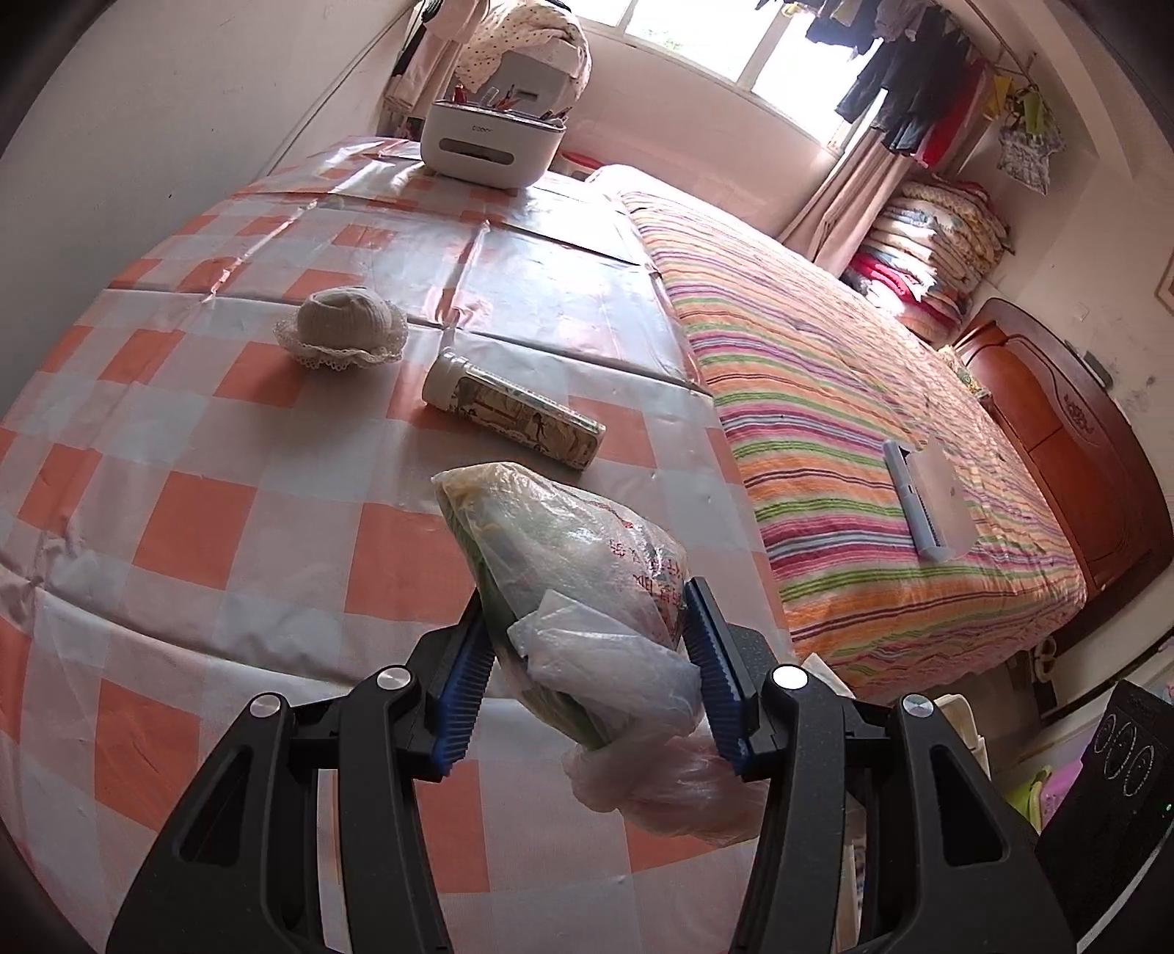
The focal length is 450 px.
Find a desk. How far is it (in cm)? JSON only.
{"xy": [219, 470], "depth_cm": 17.0}
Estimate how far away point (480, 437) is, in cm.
25.1
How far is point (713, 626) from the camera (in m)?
0.09
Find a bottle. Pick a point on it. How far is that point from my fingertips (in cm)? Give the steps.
Where the fingertips would meet: pixel (588, 601), depth: about 13.1 cm
Bottle: pixel (513, 418), depth: about 24.0 cm
Forward = object depth - fingertip depth = 24.0 - 13.1 = 10.9 cm
Right of the fingertips: about -4.1 cm
Down from the fingertips: about -7.0 cm
Straight-line distance = sqrt(forward^2 + right^2 + down^2) = sqrt(10.9^2 + (-4.1)^2 + (-7.0)^2) = 13.6 cm
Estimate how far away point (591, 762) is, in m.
0.09
